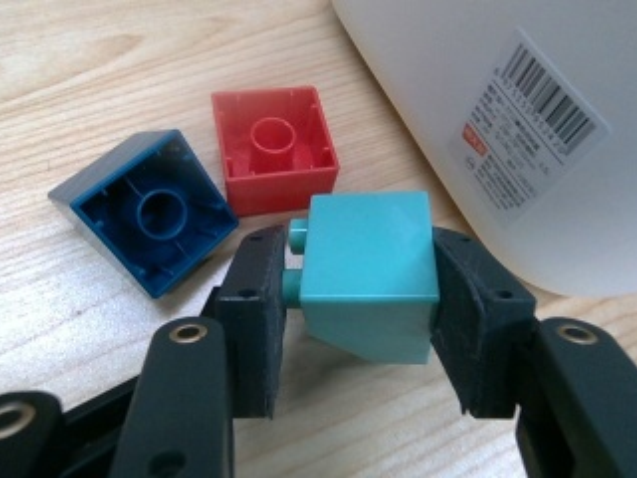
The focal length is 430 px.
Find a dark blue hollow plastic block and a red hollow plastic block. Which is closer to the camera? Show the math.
Dark blue hollow plastic block: at (146, 204), depth: about 11.0 cm
Red hollow plastic block: at (275, 144), depth: about 13.0 cm
Depths: 11.0 < 13.0
Closer to the camera: dark blue hollow plastic block
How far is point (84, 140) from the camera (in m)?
0.14
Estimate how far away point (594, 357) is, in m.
0.06
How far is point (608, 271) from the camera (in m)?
0.11
